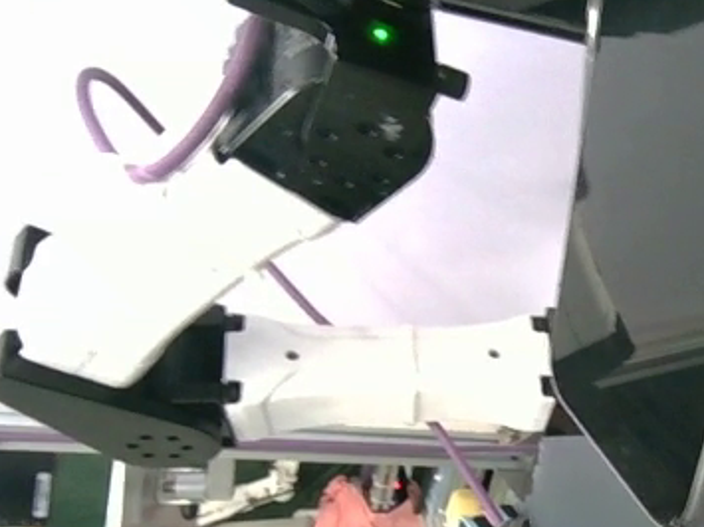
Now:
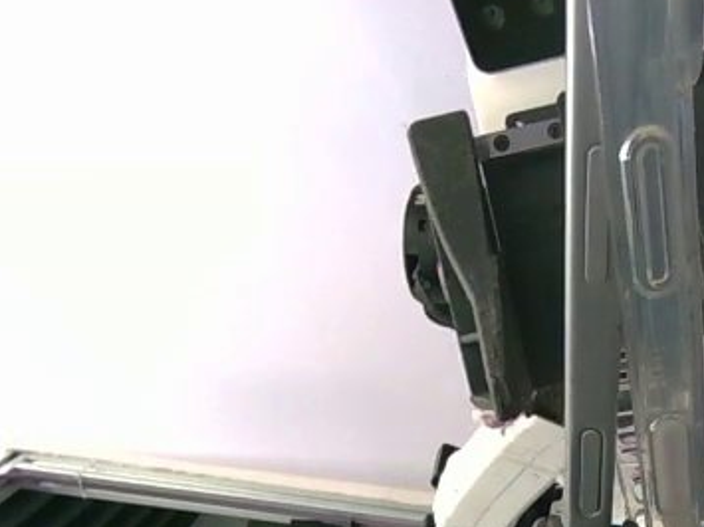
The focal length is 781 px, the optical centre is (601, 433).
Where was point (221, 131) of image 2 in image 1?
out of view
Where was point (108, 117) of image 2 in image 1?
out of view
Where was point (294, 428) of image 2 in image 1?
out of view
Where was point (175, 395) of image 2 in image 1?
out of view
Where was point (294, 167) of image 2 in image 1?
out of view
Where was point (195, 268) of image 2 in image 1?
out of view
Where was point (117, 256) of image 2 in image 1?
out of view
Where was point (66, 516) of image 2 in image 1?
out of view
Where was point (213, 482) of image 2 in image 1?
out of view
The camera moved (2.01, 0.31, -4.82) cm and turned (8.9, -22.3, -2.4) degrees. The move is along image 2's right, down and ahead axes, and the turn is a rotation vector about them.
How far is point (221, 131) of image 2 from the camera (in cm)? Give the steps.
Same point in image 1: out of view, so can't triangulate
Depth by eye ≈ 71.8 cm
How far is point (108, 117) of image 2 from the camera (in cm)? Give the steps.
Same point in image 1: out of view, so can't triangulate
Depth by eye ≈ 71.3 cm
